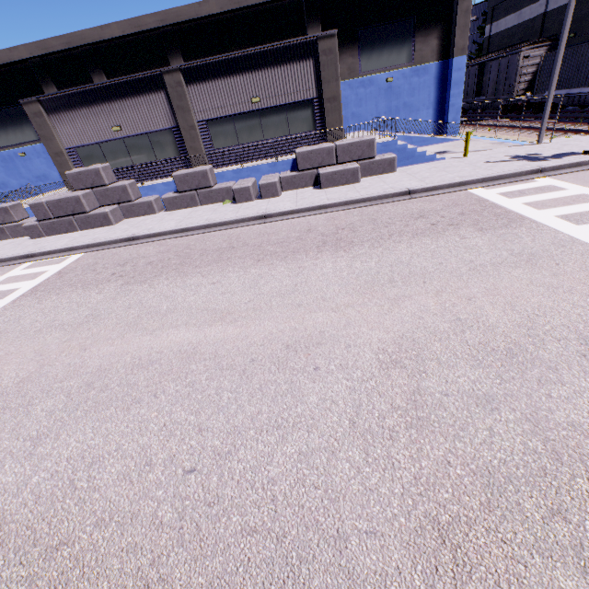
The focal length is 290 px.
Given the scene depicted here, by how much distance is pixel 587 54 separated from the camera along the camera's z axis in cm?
1872

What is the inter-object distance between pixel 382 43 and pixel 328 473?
27330 millimetres

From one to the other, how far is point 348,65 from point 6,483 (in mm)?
27335

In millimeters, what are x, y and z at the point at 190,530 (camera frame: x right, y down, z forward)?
(-1102, 2513, 3135)

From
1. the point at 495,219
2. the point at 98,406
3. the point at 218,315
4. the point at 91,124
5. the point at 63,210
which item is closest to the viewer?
the point at 98,406

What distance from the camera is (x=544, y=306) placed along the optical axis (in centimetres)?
517

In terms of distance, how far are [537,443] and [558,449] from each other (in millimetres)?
173

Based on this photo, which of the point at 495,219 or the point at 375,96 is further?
the point at 375,96

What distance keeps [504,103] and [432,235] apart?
1101 inches

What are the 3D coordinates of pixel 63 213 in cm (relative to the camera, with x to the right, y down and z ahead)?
(-1203, -420, 1537)

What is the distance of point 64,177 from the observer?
17734 mm

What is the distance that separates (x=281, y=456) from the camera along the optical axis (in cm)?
365

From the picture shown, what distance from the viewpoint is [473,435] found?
348 centimetres

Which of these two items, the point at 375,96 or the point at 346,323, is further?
the point at 375,96

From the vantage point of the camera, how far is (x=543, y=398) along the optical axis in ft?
12.2

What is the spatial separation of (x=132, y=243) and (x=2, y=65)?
21.9 meters

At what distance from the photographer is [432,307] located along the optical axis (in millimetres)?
5648

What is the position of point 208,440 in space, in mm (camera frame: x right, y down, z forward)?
(-1174, 1991, 4020)

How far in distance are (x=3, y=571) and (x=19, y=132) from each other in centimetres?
3293

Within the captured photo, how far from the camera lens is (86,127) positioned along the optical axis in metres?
16.6

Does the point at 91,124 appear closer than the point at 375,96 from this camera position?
Yes

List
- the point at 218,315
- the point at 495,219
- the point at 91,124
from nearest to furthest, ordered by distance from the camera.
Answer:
the point at 218,315, the point at 495,219, the point at 91,124

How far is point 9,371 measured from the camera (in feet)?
20.4
